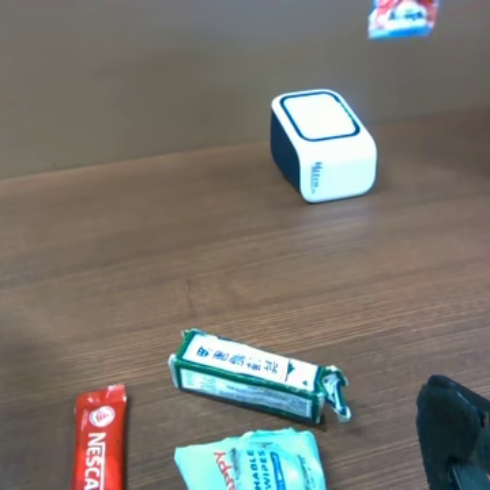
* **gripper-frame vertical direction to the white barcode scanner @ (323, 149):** down
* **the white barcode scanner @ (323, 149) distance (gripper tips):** 0.410 meters
